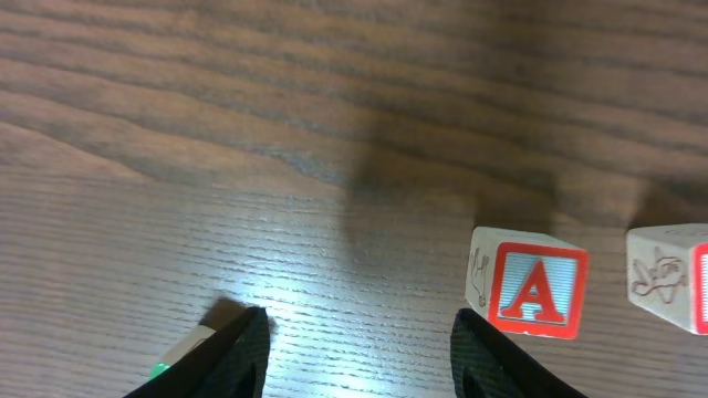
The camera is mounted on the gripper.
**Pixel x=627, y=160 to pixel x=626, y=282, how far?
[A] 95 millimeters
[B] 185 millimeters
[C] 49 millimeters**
C

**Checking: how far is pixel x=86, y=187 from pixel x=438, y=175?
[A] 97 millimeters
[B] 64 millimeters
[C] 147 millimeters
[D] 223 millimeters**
C

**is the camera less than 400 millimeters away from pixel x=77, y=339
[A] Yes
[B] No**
A

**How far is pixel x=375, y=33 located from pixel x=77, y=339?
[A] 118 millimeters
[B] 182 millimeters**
B

